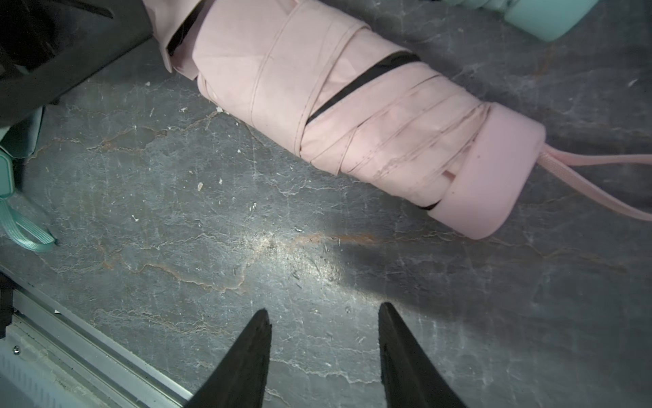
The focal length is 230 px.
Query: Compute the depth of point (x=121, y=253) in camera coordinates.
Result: 20 centimeters.
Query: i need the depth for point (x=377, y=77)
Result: 10 centimeters.
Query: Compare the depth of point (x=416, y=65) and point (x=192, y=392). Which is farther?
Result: Point (x=192, y=392).
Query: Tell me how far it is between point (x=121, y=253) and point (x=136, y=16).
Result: 18 centimeters.
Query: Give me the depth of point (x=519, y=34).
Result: 11 centimeters.
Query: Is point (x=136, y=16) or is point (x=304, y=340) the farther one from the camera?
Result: Point (x=304, y=340).
